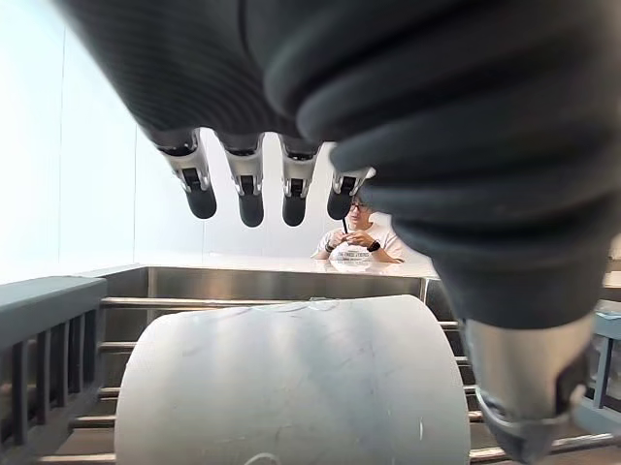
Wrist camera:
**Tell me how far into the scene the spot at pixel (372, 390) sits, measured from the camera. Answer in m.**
roughly 0.082 m

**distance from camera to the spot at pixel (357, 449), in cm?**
roughly 8.4 cm

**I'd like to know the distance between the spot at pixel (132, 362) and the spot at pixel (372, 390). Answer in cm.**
roughly 7.6 cm

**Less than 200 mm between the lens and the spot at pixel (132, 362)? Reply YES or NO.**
YES

